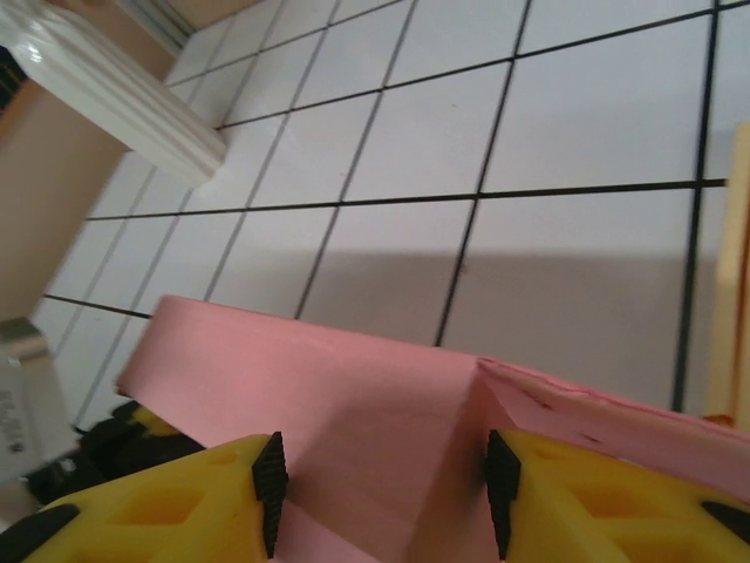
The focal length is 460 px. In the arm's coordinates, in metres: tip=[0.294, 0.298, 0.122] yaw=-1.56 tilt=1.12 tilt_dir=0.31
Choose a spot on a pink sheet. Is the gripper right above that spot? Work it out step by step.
Pink sheet: at (383, 421)
Going straight down, the gripper lands at: (384, 457)
Offset right in the picture ≈ 0.003 m
Offset up in the picture ≈ 0.006 m
Picture right, in the arm's axes = (cos(yaw), sin(yaw)) = (cos(-1.56), sin(-1.56)) = (0.011, -1.000)
Picture up, in the arm's axes = (-sin(yaw), cos(yaw)) = (1.000, 0.011)
Move = offset right × picture right + offset up × picture up = 0.003 × (0.011, -1.000) + 0.006 × (1.000, 0.011) = (0.006, -0.003) m
Target = tip + move = (0.294, 0.298) + (0.006, -0.003) = (0.300, 0.295) m
Length of the move = √(0.006² + (-0.003)²) = 0.007 m
Lined up (within 0.02 m)? 0.007 < 0.02, so yes
